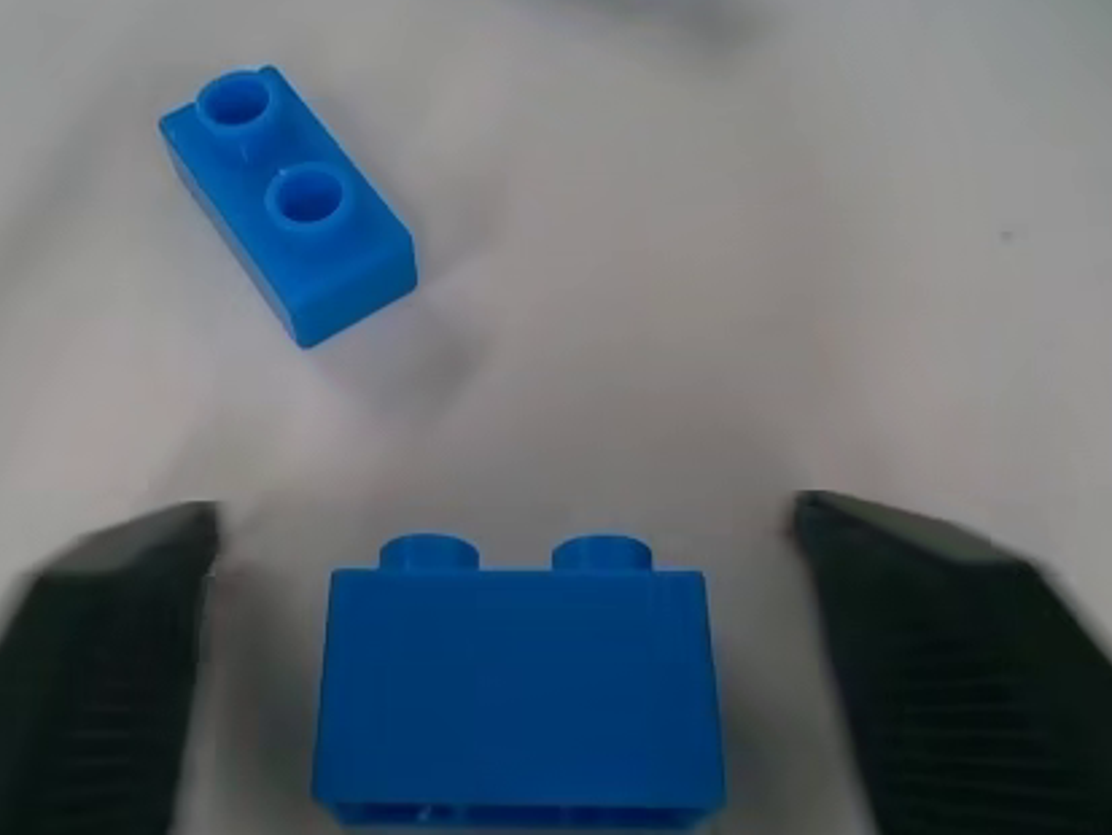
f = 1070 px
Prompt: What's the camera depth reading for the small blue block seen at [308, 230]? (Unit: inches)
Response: Approx. 4.5 inches

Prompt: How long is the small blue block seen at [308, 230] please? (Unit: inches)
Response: Approx. 1.3 inches

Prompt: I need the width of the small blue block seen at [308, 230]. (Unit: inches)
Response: Approx. 0.7 inches

